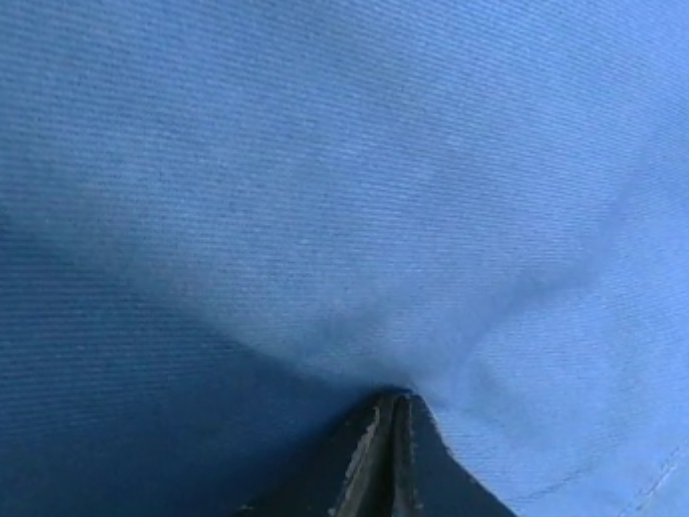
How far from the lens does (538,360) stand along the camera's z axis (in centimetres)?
16.3

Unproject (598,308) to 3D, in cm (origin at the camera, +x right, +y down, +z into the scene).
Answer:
(5.6, 1.1, 16.8)

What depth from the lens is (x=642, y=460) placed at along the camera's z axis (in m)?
0.198

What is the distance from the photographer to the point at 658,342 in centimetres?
18.5

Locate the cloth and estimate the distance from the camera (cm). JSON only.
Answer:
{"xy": [386, 90], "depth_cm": 12.0}

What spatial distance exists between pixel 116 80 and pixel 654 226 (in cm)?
12.1

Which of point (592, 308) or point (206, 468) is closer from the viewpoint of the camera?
point (206, 468)

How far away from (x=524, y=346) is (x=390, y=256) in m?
0.046

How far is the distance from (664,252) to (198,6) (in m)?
0.122

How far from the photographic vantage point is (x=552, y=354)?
0.165 metres

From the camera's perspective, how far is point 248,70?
108mm

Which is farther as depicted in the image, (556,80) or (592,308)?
(592,308)

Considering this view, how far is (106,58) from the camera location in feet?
0.318

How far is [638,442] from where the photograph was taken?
7.62 inches

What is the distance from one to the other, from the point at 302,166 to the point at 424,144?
0.022m

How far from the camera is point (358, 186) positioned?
0.123 metres

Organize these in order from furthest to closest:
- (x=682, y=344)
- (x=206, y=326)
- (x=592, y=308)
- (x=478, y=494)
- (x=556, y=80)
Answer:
1. (x=682, y=344)
2. (x=592, y=308)
3. (x=556, y=80)
4. (x=206, y=326)
5. (x=478, y=494)

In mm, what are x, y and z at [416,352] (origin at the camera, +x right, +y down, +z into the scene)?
(13, 17, 141)
